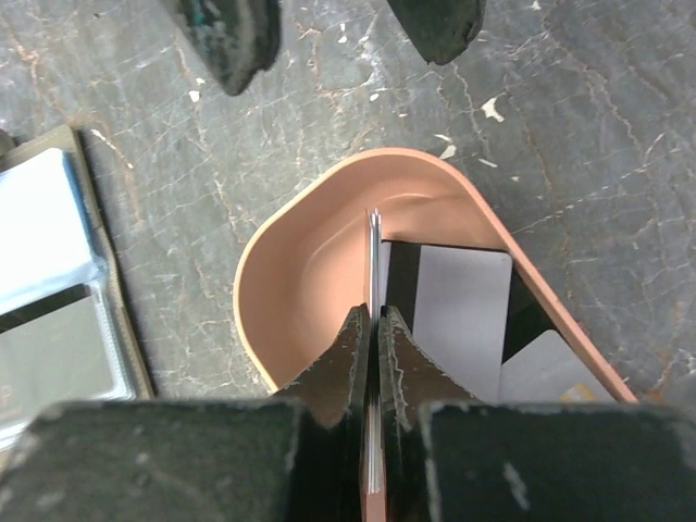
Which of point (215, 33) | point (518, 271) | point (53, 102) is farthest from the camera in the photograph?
point (53, 102)

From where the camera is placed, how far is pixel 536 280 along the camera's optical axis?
0.493ft

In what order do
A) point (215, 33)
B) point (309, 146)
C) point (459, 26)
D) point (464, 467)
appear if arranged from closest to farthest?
1. point (464, 467)
2. point (215, 33)
3. point (459, 26)
4. point (309, 146)

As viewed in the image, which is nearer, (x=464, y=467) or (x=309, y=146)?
(x=464, y=467)

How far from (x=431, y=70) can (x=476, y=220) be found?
7.1 centimetres

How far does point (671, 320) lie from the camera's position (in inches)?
6.79

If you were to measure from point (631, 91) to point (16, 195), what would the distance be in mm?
293

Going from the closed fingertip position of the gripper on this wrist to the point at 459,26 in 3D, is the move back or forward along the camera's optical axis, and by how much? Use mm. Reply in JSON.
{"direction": "back", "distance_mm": 58}

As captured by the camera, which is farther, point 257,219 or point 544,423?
point 257,219

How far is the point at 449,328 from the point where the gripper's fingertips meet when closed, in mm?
50

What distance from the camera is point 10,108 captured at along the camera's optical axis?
27.2cm

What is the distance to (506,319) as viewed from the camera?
0.592 ft

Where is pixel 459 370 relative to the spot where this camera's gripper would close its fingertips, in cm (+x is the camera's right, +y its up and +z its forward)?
(3.6, -2.6, 3.6)

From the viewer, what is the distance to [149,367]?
0.793ft

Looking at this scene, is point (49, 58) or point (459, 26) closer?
point (459, 26)

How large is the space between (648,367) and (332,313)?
0.130 meters

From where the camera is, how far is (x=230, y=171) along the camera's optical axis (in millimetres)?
230

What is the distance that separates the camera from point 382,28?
209mm

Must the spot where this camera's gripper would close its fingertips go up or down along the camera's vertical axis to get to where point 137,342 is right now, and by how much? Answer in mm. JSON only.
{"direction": "down", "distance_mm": 24}

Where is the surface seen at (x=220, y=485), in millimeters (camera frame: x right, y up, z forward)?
(-8, -14, 30)

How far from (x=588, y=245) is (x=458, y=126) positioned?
2.87 inches

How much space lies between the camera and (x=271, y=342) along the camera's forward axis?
0.189 metres

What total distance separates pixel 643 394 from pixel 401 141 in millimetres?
142

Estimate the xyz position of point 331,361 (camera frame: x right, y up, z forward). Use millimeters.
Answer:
(-3, -21, 97)

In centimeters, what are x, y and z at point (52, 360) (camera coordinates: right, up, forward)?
(-14.6, -4.9, 24.2)

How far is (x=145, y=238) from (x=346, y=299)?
0.367ft

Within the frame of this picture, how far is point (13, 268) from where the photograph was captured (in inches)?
9.97
